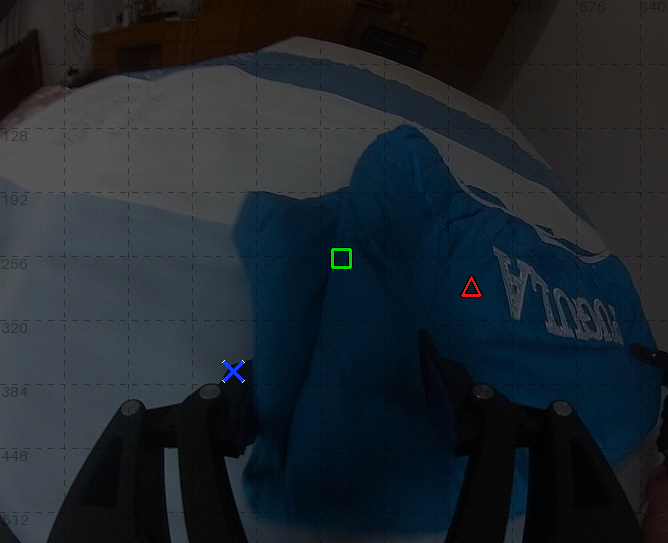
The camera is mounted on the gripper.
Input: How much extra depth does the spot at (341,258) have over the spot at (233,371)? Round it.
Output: About 4 cm further away.
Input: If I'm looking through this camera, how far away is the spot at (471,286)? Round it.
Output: Depth: 16 cm.
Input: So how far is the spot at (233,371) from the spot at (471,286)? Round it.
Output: Estimated: 14 cm.
